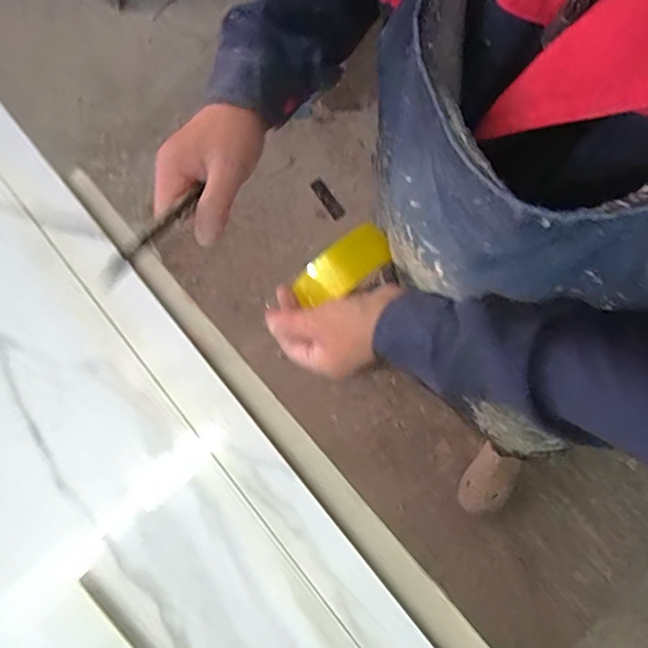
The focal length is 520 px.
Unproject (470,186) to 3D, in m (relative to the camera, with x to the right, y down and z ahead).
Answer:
(0.070, -0.066, 0.247)

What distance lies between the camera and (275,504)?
18.07 inches

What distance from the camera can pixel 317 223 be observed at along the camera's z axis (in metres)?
1.54

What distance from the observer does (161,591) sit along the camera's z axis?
0.43m

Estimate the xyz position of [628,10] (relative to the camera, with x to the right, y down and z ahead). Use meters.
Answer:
(0.104, -0.107, 0.176)

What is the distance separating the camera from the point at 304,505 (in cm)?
46.4

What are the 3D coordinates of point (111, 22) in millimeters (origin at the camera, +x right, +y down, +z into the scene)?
(-709, -1005, 1723)

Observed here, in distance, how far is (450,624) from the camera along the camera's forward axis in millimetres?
457

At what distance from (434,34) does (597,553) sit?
1414 mm

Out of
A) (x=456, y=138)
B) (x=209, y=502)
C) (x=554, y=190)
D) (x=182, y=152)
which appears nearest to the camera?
(x=456, y=138)

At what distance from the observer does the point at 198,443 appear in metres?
0.47

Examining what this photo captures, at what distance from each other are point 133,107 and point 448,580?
5.344 feet

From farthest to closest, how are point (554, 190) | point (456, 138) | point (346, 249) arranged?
point (346, 249)
point (554, 190)
point (456, 138)

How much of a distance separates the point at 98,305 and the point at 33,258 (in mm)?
92

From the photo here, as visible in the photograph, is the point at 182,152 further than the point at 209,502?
No

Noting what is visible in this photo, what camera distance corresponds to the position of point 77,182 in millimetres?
551

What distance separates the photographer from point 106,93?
5.739 feet

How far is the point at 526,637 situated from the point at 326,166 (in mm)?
1315

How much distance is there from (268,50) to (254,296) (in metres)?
1.12

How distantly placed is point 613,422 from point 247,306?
4.108ft

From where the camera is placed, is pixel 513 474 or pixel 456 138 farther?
pixel 513 474

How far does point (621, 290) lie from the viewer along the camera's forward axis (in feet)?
1.04
